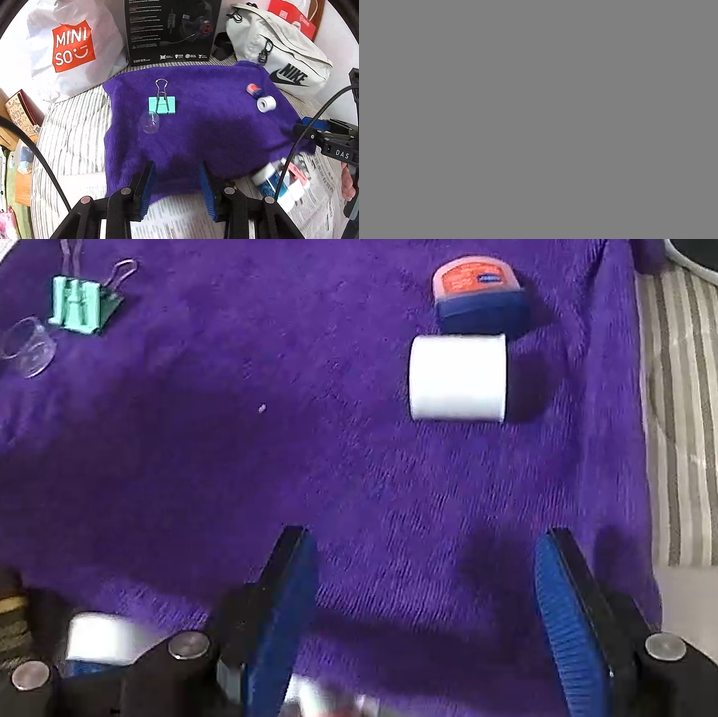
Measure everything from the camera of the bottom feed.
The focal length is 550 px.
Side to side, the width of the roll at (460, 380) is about 3.2 cm.
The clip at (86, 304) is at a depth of 23.3 cm.
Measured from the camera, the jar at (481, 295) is 19.9 cm away.
